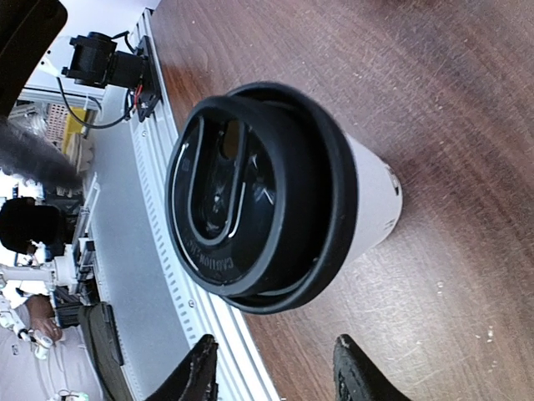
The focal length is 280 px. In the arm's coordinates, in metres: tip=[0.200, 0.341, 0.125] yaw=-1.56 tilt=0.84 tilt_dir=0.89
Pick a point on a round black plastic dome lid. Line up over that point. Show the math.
Round black plastic dome lid: pixel (239, 185)
Where the gripper would land: (384, 286)
Gap right in the image ≈ 0.001 m
Gap up in the image ≈ 0.058 m
Image right, in the arm's axes = (cos(yaw), sin(yaw)) = (cos(-1.56), sin(-1.56)) = (0.011, -1.000)
Image up, in the arm's axes = (-sin(yaw), cos(yaw)) = (1.000, 0.011)
Move = gap right * image right + gap up * image up = 0.001 * (0.011, -1.000) + 0.058 * (1.000, 0.011) = (0.058, 0.000) m
Target = tip + move = (0.200, 0.341) + (0.058, 0.000) = (0.258, 0.341) m
Length of the move = sqrt(0.058^2 + 0.000^2) = 0.058 m
Lined up before the move (within 0.02 m)? 0.058 >= 0.02, so no
